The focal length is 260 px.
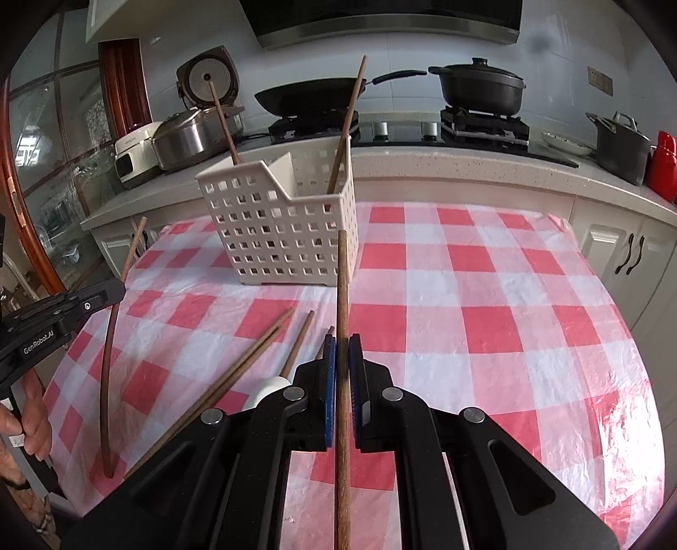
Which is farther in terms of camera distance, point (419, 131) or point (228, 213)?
point (419, 131)

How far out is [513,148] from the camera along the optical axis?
1.386 ft

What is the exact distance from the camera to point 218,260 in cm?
37.1

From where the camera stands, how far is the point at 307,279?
287mm

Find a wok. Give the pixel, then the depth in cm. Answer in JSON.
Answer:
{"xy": [309, 96], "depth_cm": 49.7}

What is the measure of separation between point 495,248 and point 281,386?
310mm

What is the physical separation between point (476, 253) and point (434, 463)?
12.14 inches

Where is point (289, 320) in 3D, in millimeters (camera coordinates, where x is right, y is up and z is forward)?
(-51, -41, 257)

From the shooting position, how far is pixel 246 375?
0.21 meters

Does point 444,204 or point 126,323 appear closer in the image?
point 126,323

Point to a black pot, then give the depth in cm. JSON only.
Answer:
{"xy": [483, 87], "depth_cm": 40.6}

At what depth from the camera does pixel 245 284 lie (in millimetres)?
314

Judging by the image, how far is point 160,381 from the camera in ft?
0.68

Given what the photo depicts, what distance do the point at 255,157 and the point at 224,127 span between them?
58mm

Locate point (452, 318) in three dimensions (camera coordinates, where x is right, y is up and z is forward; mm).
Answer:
(108, -37, 231)

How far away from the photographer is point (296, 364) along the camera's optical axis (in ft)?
0.71

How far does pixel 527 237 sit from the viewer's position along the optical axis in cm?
32.0

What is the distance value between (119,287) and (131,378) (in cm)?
13.4
